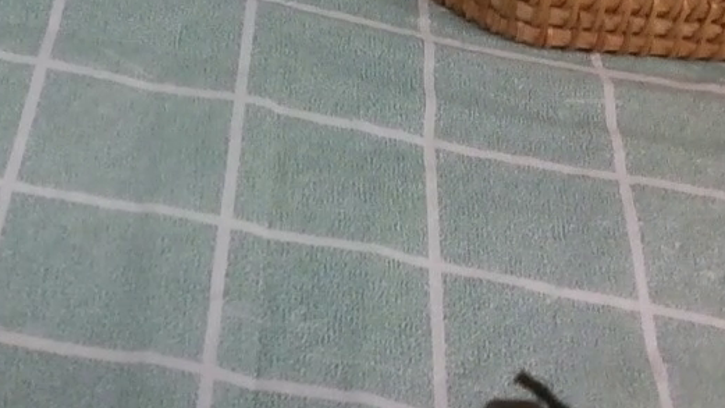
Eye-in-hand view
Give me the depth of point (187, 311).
~9.6 inches
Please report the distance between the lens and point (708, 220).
~12.3 inches
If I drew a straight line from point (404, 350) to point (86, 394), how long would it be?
~2.6 inches
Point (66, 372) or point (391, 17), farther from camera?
point (391, 17)
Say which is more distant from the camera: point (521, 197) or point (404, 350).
point (521, 197)
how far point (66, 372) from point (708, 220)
~6.4 inches
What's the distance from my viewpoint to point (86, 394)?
~8.8 inches
